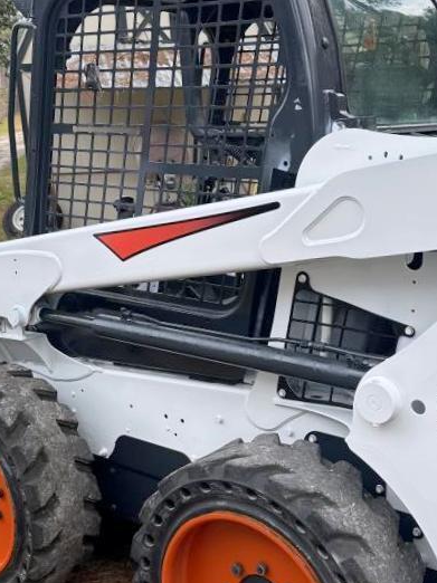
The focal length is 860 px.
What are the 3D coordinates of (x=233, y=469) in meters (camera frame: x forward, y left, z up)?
(2.37, -0.04, -0.49)

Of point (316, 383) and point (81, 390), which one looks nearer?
point (316, 383)

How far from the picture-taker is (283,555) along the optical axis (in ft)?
7.89

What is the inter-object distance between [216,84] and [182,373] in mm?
967

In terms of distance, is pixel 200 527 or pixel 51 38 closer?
pixel 200 527

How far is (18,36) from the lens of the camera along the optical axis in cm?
332

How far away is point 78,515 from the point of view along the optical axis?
3.04 meters

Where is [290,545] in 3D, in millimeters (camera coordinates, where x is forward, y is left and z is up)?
(2287, -192, -683)

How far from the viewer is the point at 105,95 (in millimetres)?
2998

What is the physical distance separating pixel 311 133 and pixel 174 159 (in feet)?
1.83

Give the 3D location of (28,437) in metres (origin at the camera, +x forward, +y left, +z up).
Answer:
(2.98, 0.65, -0.50)

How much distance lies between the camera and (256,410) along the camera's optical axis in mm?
2694

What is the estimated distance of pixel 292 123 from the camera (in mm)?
2500

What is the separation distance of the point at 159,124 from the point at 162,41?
0.88 ft

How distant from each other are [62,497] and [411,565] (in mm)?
1289

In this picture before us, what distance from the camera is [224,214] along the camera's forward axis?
2.49 metres

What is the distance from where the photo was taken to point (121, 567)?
141 inches

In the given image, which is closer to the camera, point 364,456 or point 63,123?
point 364,456

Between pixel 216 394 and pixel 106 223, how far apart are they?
0.66 m

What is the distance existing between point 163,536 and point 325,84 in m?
1.42

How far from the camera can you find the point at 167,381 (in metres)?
2.90
